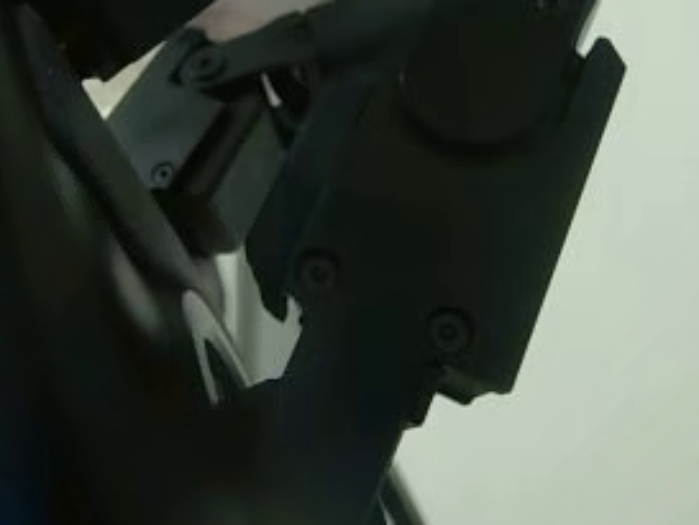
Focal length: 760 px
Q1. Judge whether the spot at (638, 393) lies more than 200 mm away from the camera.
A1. Yes.

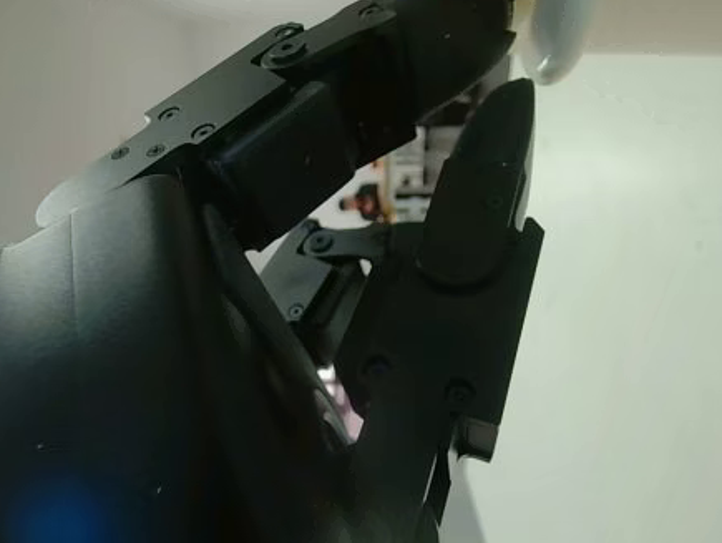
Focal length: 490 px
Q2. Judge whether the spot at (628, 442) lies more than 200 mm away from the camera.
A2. Yes.

